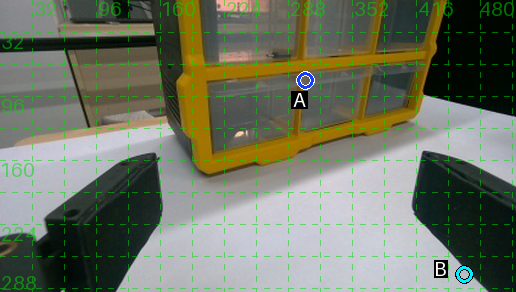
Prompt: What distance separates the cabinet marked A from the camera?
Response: 12.1 inches

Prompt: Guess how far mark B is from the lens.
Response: 7.3 inches

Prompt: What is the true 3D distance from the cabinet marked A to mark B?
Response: 8.9 inches

